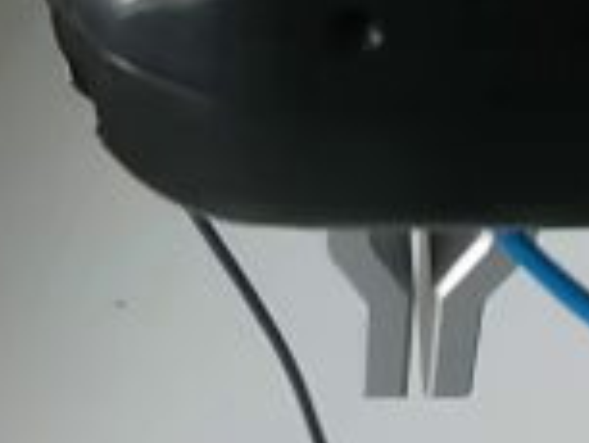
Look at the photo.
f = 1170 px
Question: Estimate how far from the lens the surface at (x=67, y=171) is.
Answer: Roughly 5.6 ft

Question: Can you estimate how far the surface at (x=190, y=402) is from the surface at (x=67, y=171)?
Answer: Roughly 1.6 ft

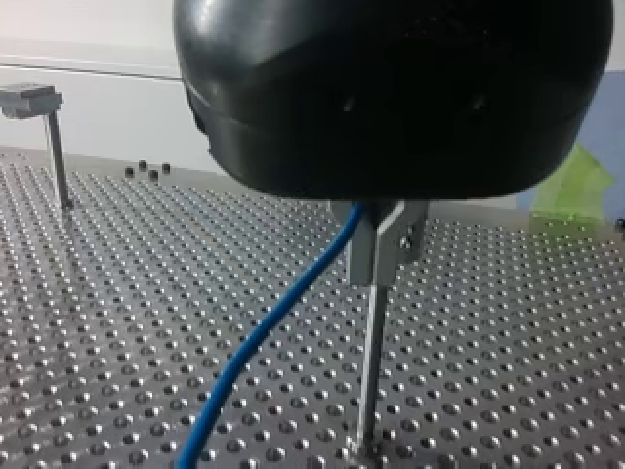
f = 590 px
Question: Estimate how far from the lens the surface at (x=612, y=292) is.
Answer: Roughly 1.5 ft

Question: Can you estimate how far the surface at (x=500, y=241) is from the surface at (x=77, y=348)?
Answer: Roughly 1.2 ft

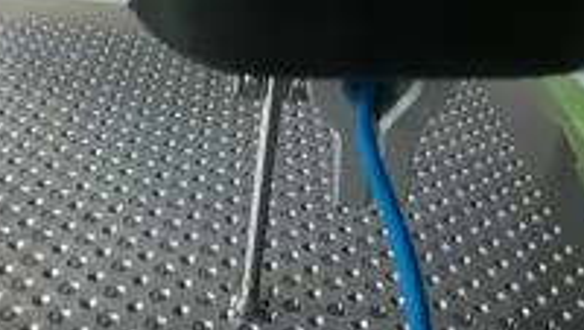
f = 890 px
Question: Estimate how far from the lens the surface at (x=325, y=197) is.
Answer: Roughly 1.6 ft

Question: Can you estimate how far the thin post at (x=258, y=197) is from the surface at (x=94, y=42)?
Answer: Roughly 1.1 ft

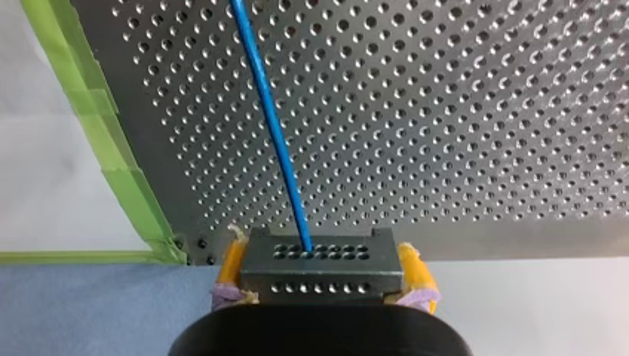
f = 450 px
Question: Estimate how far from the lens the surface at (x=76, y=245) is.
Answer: Roughly 1.8 ft

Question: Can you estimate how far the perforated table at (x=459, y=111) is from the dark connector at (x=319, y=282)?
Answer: Roughly 1.0 ft

